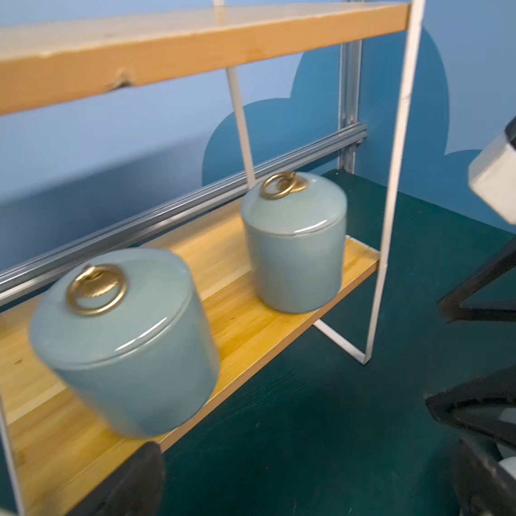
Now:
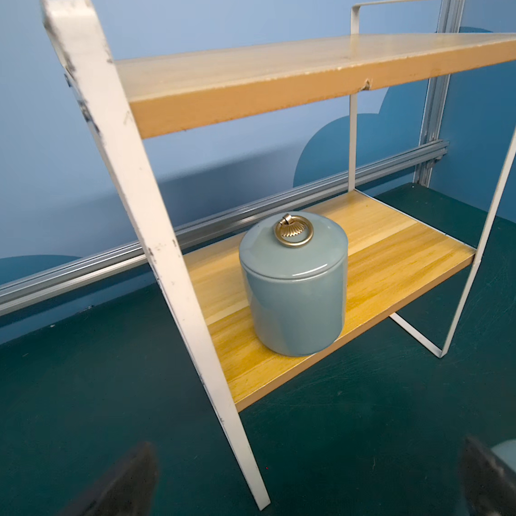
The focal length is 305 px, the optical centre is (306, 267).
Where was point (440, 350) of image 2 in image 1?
[364, 356]
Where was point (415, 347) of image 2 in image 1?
[339, 356]
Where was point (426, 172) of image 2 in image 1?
[349, 156]
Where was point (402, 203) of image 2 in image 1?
hidden
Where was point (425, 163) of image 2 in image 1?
[347, 148]
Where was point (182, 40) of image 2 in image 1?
[11, 15]
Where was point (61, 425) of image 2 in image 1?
out of view
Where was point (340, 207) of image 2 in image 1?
[237, 214]
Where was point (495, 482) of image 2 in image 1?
on the gripper
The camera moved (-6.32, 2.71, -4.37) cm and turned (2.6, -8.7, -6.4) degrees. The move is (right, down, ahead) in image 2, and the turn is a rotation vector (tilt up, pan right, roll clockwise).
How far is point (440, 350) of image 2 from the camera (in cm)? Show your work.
In image 1: (364, 356)
Lens distortion: small, but non-square pixels can throw off triangulation
Estimated depth ≈ 40.9 cm
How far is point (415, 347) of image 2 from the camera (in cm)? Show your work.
In image 1: (339, 356)
Lens distortion: small, but non-square pixels can throw off triangulation
Estimated depth ≈ 41.7 cm
